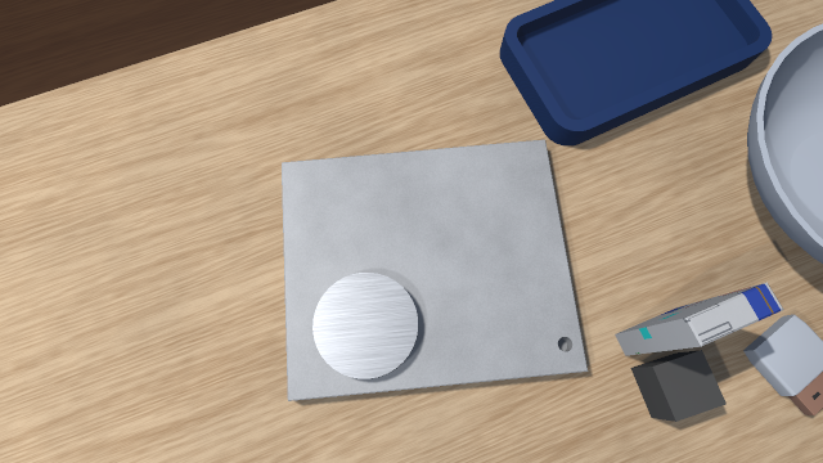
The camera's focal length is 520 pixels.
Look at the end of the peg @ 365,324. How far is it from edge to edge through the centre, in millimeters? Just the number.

49

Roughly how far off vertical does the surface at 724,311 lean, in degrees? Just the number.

89

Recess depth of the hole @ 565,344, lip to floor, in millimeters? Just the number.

9

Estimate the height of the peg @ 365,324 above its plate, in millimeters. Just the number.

7

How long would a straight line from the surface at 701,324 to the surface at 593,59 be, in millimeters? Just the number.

168

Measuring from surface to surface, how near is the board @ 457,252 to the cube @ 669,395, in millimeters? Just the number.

25

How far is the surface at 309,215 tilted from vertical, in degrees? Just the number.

90

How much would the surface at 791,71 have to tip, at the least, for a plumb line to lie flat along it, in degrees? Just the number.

31

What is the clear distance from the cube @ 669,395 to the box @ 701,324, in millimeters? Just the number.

6

